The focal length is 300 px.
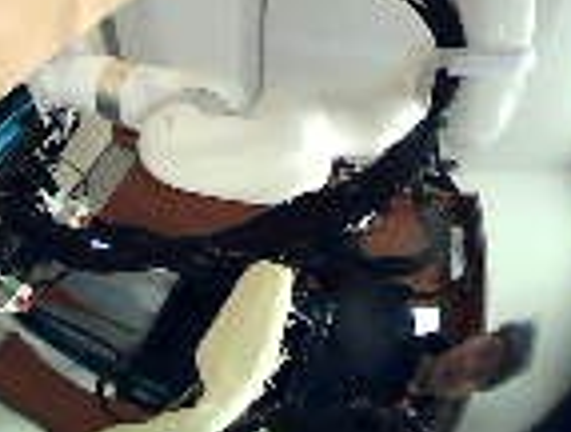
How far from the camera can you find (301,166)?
0.261 metres

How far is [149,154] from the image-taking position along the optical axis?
0.275 metres

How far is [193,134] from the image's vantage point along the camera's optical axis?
0.857ft

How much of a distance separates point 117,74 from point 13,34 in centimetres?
14.6

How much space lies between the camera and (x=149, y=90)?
0.316m

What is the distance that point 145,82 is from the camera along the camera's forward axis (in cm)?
31.5

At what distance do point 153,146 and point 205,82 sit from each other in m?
0.104

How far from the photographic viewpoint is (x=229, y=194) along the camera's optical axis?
0.292m

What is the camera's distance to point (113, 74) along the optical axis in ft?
1.036

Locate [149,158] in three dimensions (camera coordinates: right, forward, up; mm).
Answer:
(-124, 277, 45)

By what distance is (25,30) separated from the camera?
0.237m

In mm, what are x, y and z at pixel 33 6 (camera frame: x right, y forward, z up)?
(-303, 224, 208)

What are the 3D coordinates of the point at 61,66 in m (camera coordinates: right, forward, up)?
(-0.297, 0.310, 0.163)

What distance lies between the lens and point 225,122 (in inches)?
10.13
